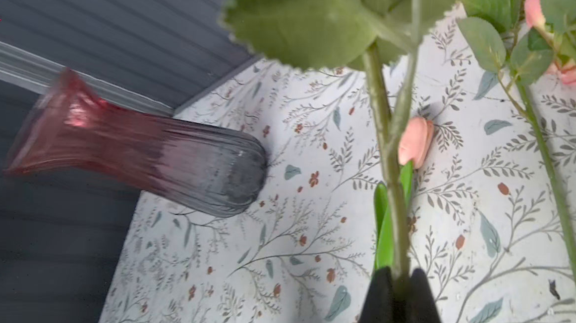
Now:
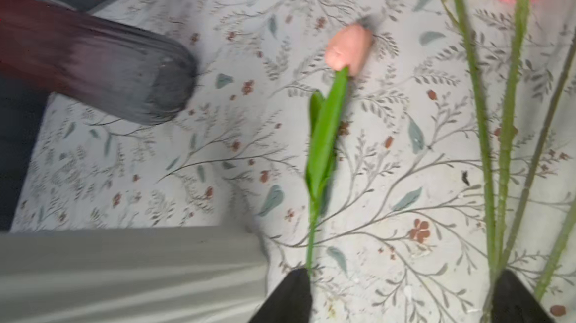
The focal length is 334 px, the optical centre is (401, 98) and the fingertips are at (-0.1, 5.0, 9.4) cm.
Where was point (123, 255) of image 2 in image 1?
out of view
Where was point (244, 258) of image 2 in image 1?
out of view
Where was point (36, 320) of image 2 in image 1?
out of view
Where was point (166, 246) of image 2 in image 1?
out of view
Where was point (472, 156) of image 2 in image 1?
[559, 262]
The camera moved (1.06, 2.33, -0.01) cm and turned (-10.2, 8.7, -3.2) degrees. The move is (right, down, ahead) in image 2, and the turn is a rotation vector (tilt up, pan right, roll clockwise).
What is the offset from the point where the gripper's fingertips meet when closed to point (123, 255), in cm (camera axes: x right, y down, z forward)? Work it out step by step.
In image 1: out of view, so can't triangulate
Estimated depth ≈ 20.6 cm
Right of the camera ≈ -17.1 cm
Down from the camera ≈ 9.2 cm
Offset = (right, down, depth) - fingertips = (-17.1, 9.2, 20.6) - (-0.1, 5.0, 9.4) = (-17.0, 4.2, 11.2) cm
Between the fingers? no
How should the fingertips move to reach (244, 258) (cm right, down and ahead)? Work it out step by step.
In image 1: out of view, so can't triangulate
Estimated depth ≈ 27.4 cm
Right of the camera ≈ -12.9 cm
Down from the camera ≈ 12.4 cm
Offset = (right, down, depth) - fingertips = (-12.9, 12.4, 27.4) - (-0.1, 5.0, 9.4) = (-12.8, 7.4, 18.0) cm
Between the fingers? no
